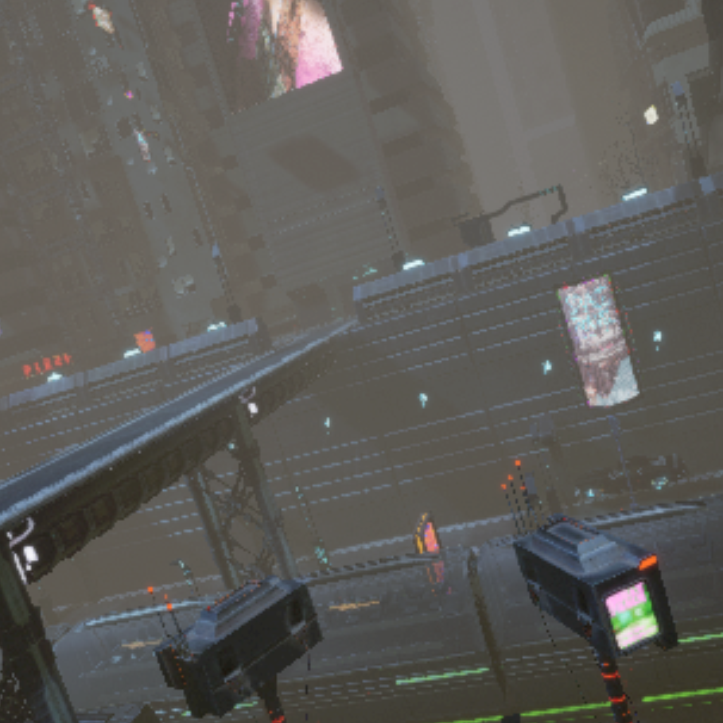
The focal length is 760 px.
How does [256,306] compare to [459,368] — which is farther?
[256,306]

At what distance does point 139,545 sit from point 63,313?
806 inches

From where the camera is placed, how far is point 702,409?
3785 centimetres

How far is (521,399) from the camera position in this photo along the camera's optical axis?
40.0 metres

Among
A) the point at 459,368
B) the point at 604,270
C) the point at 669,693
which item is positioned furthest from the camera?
the point at 459,368

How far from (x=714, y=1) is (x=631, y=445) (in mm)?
20281

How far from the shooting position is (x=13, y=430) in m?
47.6

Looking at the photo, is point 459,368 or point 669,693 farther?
point 459,368

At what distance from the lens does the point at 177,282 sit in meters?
56.9

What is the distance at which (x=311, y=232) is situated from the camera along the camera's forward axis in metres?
52.2

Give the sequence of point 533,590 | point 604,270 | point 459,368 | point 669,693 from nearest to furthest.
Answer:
point 533,590
point 669,693
point 604,270
point 459,368

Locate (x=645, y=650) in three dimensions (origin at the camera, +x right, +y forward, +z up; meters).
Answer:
(8.50, 22.76, -8.70)

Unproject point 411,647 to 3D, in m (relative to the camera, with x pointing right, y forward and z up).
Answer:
(1.62, 24.76, -9.43)

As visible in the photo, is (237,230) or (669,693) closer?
(669,693)

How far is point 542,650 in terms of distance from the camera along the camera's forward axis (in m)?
23.5

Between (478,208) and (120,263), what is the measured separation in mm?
33499

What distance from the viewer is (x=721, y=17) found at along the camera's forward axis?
32263mm

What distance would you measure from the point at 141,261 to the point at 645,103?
142 ft

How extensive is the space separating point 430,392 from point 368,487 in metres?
6.64

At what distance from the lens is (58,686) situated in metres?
17.0

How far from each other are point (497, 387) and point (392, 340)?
608 centimetres

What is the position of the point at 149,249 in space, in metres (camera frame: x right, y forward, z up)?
(-17.20, 61.75, 8.95)

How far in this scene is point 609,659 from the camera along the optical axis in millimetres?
12633
